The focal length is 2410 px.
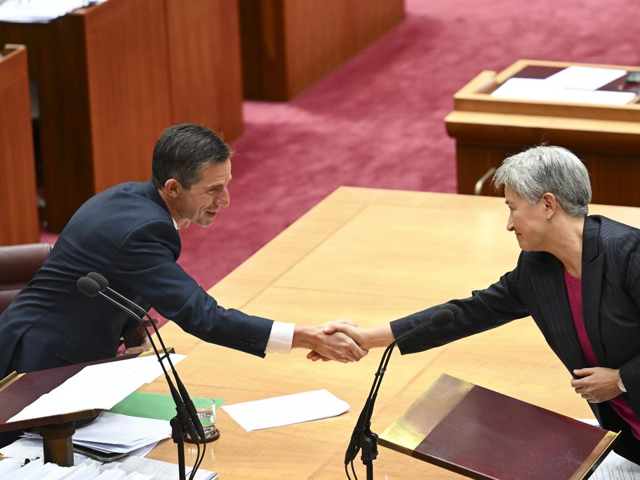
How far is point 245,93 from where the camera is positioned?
15.7 meters

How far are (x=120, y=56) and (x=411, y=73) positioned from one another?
5.35m

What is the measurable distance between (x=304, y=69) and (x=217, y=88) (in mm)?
2257

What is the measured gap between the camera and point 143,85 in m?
12.0

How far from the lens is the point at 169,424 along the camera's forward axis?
18.7 feet

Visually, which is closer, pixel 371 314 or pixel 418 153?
pixel 371 314

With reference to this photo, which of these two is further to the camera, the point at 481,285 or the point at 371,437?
the point at 481,285

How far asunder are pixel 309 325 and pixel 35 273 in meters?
0.79

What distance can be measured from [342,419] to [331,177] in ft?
24.1

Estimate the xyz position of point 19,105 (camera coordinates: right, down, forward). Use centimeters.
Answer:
(-127, -57, 1025)

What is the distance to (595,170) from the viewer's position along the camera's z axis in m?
9.65

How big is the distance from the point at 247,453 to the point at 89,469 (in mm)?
629

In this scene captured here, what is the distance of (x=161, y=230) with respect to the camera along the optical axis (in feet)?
19.5

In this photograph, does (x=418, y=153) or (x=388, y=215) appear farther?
(x=418, y=153)

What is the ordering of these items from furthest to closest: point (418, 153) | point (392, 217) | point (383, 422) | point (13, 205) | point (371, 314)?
point (418, 153)
point (13, 205)
point (392, 217)
point (371, 314)
point (383, 422)

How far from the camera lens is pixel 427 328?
592 centimetres

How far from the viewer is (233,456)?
5491mm

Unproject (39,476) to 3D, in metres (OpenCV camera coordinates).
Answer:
(-0.56, 0.47, 4.85)

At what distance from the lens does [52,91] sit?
11.1 metres

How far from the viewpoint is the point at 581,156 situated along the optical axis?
9.64 meters

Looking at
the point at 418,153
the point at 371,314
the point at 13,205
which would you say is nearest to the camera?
the point at 371,314

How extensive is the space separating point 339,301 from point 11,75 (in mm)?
3285

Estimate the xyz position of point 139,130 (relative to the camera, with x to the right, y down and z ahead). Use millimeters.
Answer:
(-900, -545, 12002)
